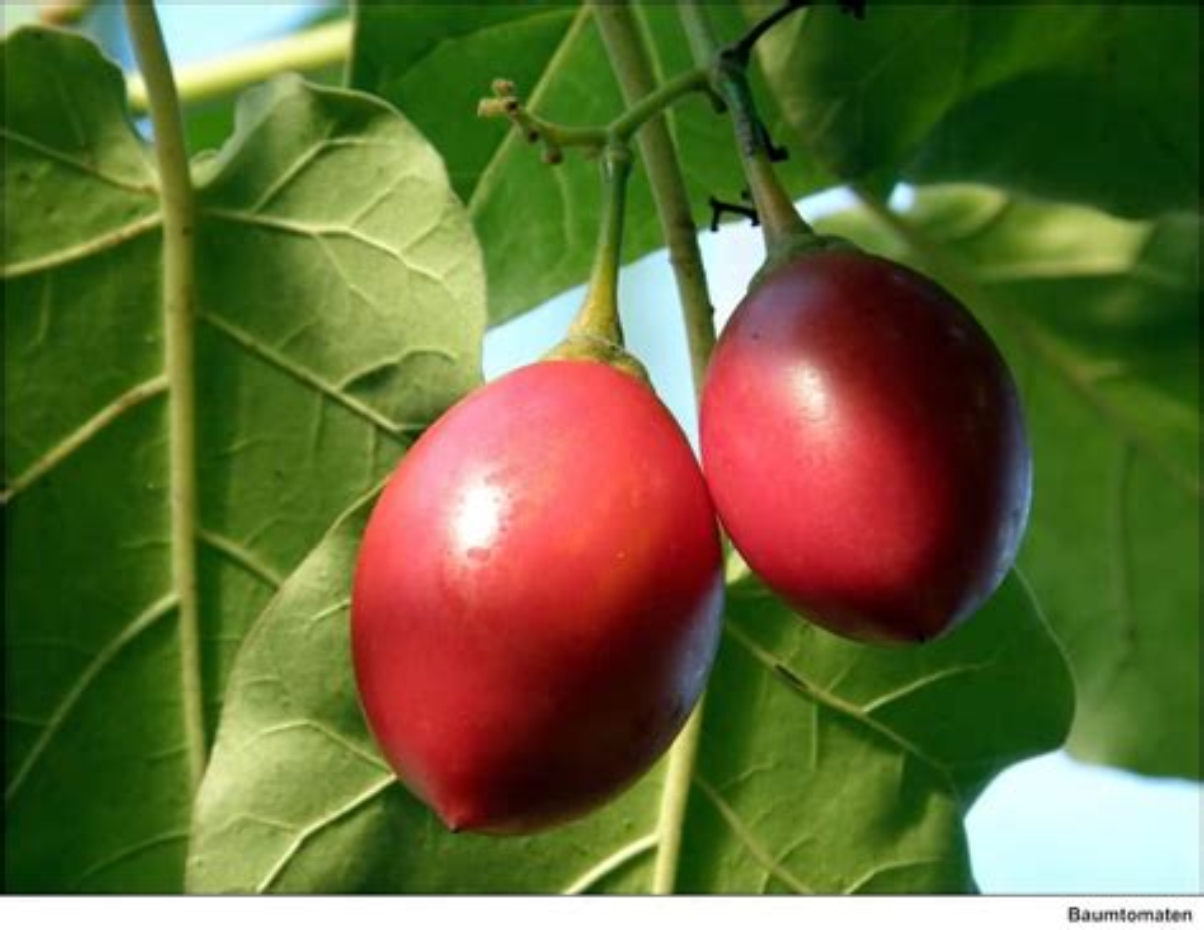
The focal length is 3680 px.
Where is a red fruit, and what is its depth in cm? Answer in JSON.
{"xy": [539, 600], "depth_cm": 44.7}
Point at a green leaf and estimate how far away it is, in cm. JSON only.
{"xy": [753, 783], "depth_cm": 57.5}
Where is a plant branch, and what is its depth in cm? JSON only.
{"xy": [590, 133], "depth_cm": 51.5}
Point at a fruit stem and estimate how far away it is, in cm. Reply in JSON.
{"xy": [605, 278], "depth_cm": 50.6}
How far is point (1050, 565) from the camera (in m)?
0.694
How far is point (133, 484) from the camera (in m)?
0.574
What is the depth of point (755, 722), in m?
0.574
